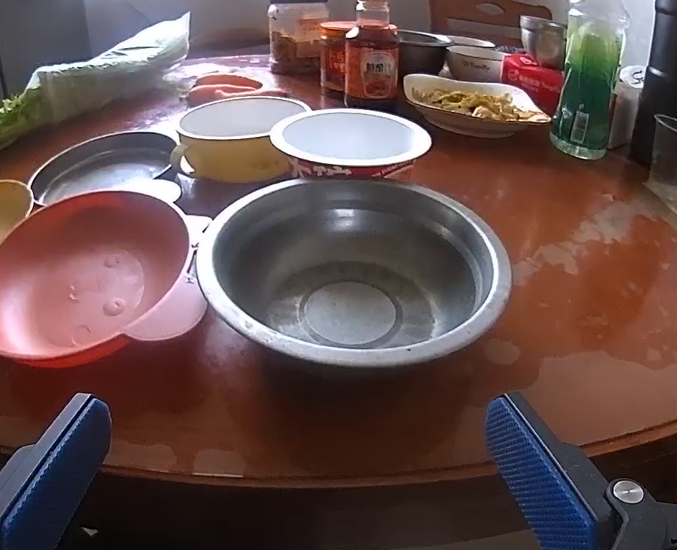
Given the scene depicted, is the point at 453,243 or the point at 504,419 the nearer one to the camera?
the point at 504,419

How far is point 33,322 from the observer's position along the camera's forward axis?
0.209 meters

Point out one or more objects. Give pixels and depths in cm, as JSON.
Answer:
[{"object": "green drink bottle", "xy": [591, 60], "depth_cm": 37.2}, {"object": "steel bowl", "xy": [354, 272], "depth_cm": 26.1}]

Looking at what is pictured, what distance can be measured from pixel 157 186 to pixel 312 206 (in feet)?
0.400

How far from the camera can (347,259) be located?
26.6cm

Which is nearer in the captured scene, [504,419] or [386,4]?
[504,419]

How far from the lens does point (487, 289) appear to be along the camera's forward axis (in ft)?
0.646

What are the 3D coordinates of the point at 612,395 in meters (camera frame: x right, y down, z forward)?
(0.141, 0.061, 0.193)

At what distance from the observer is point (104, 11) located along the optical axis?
1.201 m

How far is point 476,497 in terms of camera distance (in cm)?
17.1

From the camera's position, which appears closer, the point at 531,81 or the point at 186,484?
the point at 186,484

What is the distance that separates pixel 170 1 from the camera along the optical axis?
1.244 m

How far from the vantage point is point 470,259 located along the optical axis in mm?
227

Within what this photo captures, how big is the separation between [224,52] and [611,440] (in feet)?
4.943

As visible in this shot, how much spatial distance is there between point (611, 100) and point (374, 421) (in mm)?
428

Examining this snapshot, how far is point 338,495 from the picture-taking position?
163mm

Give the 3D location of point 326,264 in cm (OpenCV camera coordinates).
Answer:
(-0.7, -0.6, 26.2)

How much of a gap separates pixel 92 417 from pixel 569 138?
19.34 inches
